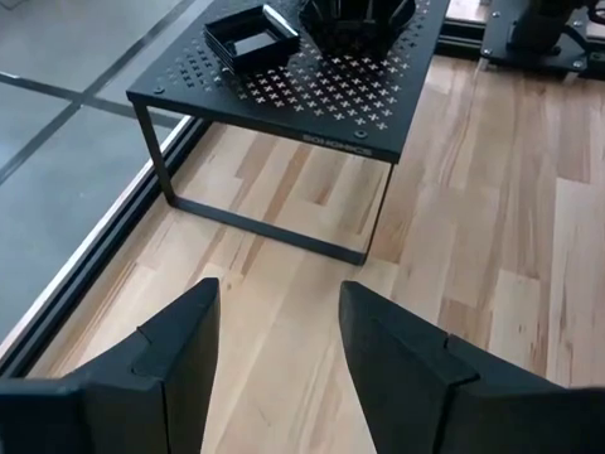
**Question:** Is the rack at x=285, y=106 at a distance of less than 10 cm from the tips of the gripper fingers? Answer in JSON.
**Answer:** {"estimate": false}

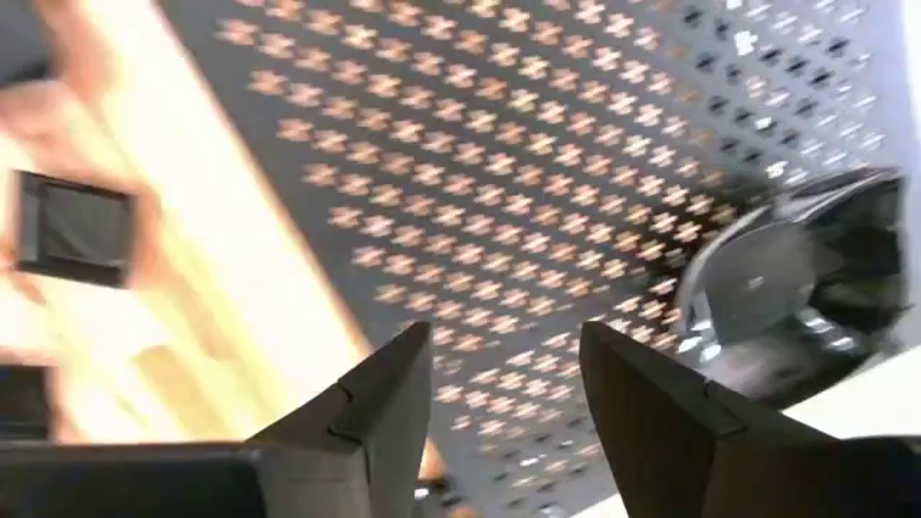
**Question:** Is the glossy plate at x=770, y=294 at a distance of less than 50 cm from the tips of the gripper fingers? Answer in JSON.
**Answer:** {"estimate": true}

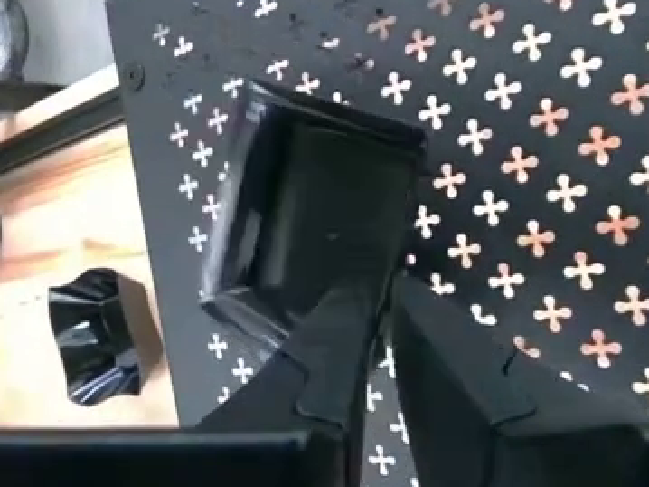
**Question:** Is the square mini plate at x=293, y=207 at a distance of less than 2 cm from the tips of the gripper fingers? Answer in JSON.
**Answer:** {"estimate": false}

